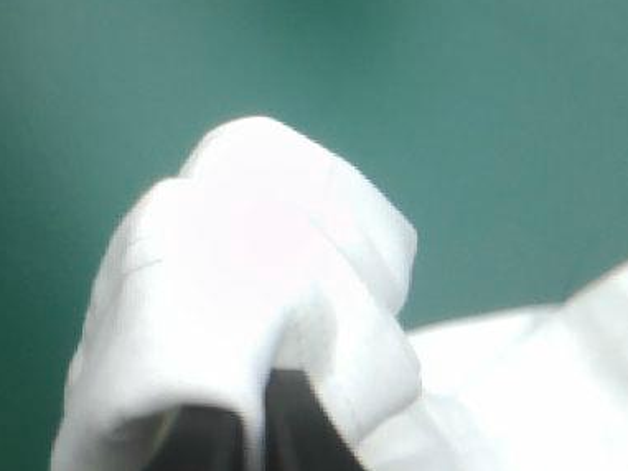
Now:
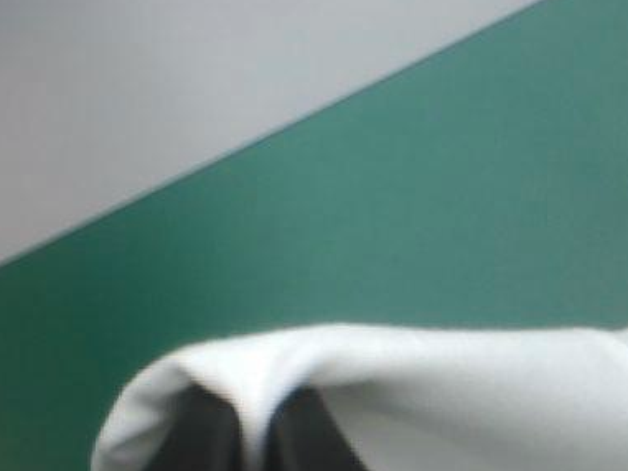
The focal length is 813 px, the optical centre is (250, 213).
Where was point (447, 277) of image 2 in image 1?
[251, 15]
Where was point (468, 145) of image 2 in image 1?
out of view
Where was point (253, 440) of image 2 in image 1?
on the gripper
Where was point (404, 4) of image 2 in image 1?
out of view
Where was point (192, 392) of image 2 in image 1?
on the gripper
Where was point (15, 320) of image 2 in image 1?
out of view
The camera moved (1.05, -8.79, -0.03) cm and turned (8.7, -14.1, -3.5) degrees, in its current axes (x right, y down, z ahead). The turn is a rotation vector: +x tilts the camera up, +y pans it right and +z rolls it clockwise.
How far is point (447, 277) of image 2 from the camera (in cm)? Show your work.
In image 1: (251, 15)
Lens distortion: small
With the camera's turn undone = (251, 15) rotated by (-8.7, 14.1, 3.5) degrees = (462, 145)
Disparity in y = 145 - 277 = -132 px
Pixels from centre = 145 - 213 = -68 px
Depth = (focal length × move down - pixels from centre × move ahead) / disparity = (813 × (-8.79) - (-68) × (-0.03)) / (-132) = (-7146.27 - 2.04) / (-132) = -7148.31 / (-132) = 54.2 cm
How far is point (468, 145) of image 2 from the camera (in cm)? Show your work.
In image 1: out of view, so can't triangulate
Depth by eye ≈ 58.8 cm
